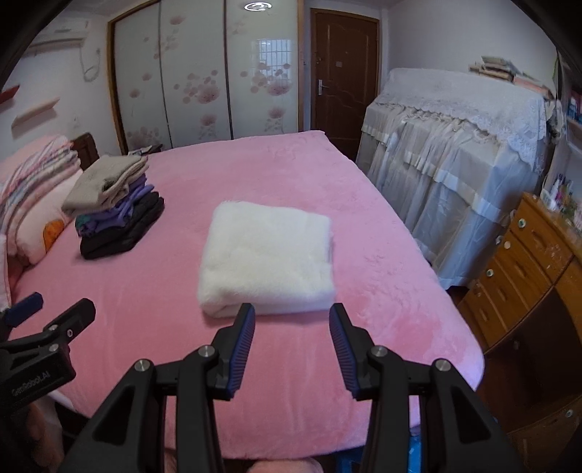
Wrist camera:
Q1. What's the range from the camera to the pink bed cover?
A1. 0.284m

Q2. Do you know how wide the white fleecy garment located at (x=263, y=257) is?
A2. 0.263m

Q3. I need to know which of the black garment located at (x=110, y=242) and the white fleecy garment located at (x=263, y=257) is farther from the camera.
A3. the black garment

